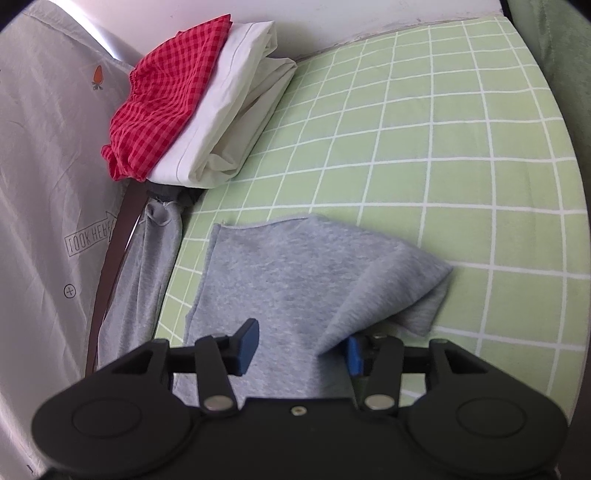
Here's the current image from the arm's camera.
- The folded white cloth seen at (236, 122) and point (156, 420): which one is nearer to the camera? Reply in plain English.
- Of the folded white cloth seen at (236, 122) and point (156, 420), the camera is closer to point (156, 420).
- How do the shorts seen at (288, 280) and the red checked garment seen at (166, 110) compare, which is closer to the camera? Reply in plain English.
- Between the shorts seen at (288, 280) and the red checked garment seen at (166, 110), the lens is nearest to the shorts.
- Is the green checked sheet seen at (425, 155) nearer to the camera than point (97, 208), or the other way round? Reply in plain English.
- Measured from the camera, the closer of point (97, 208) and the green checked sheet seen at (425, 155) is the green checked sheet seen at (425, 155).
- What's the range from the camera to point (503, 266) (m)? Reply in plain English.
- Point (503, 266) has a depth from the camera of 0.122 m.
